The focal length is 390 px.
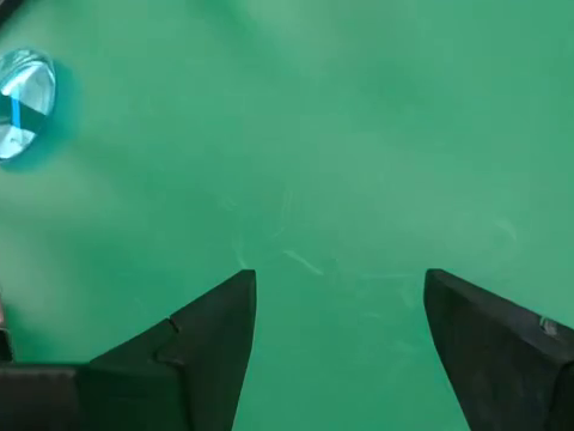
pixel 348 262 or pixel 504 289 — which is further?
pixel 348 262

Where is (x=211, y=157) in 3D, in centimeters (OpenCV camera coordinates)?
(-7.0, -5.4, 36.2)

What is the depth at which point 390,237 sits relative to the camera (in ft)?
0.922

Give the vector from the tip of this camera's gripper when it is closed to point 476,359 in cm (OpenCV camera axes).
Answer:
(2.5, 1.1, -3.0)

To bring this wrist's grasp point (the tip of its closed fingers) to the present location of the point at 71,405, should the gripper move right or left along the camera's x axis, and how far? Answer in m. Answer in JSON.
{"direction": "left", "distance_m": 0.035}

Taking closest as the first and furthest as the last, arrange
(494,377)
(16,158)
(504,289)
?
(494,377), (504,289), (16,158)

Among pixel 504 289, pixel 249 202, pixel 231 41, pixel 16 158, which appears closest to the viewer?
pixel 504 289

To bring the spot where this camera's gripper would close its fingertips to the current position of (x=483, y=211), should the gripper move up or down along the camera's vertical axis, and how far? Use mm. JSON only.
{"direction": "up", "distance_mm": 22}

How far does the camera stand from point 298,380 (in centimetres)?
28.8

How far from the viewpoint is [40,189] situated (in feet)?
1.472

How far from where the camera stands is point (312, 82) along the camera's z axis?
1.098 feet

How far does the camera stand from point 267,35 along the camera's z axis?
14.35 inches

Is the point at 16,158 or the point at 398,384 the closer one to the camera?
the point at 398,384

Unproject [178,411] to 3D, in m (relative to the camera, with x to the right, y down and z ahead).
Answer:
(-0.016, 0.029, 0.057)

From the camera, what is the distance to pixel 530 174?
0.824 feet

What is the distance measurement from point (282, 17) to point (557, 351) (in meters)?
0.369

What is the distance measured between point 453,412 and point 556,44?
0.850ft

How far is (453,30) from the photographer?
29.2 cm

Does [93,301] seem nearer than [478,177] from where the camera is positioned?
No

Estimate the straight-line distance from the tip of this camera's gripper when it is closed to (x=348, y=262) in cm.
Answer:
18.5

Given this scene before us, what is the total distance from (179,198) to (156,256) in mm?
59

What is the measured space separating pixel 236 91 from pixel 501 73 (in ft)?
0.733

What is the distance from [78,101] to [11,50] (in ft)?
0.496

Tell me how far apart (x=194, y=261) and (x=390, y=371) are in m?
0.187

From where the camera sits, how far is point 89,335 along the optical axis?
378 millimetres

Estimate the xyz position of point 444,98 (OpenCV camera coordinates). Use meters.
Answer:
(0.118, -0.088, 0.285)

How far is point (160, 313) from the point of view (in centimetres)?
35.0
